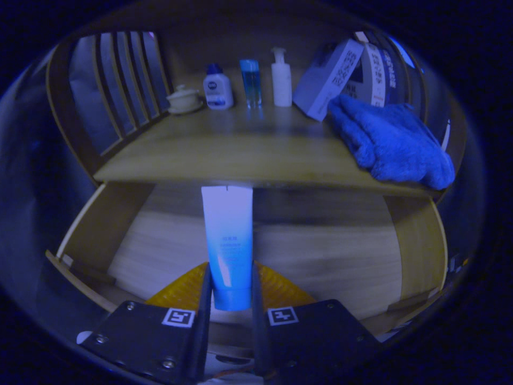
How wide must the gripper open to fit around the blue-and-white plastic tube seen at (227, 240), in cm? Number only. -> 3.4
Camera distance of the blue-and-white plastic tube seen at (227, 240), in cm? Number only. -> 12.4
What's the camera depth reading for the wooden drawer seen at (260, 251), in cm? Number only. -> 22.7
